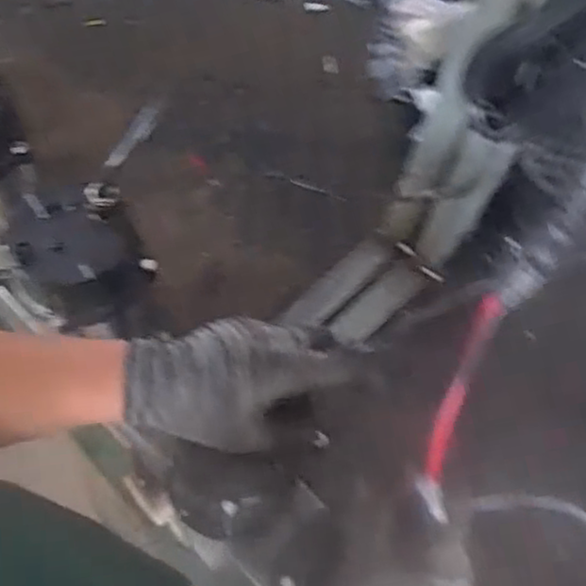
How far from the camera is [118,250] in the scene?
0.612 m

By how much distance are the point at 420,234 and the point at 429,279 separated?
0.193ft

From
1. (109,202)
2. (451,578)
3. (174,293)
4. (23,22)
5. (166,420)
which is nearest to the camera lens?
(451,578)

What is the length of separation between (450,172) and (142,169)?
0.430 meters

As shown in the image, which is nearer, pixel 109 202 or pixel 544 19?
pixel 544 19

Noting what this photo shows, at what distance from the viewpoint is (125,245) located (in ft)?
2.026

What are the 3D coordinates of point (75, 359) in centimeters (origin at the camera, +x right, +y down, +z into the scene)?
(-15.5, 4.8, 50.7)

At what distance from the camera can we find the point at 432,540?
0.444 metres

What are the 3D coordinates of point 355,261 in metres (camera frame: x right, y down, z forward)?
(0.080, -0.040, 0.941)

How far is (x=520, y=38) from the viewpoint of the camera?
1.736 feet

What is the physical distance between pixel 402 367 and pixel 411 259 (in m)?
0.166

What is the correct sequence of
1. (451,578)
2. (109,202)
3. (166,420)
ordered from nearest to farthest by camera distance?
(451,578) < (166,420) < (109,202)

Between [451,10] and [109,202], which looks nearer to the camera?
[109,202]

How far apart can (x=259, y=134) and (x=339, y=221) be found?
167 millimetres

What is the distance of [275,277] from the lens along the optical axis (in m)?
0.921

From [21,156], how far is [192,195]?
0.291 meters

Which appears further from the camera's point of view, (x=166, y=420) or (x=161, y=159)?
(x=161, y=159)

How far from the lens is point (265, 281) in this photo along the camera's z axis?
0.918 meters

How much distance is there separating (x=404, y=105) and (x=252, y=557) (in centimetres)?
66.2

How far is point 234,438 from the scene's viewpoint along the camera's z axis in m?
0.504

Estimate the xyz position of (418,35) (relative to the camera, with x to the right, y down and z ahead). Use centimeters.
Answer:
(17.0, -35.0, 100.4)

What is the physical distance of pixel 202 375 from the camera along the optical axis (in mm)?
505

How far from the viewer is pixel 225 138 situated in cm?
99.7
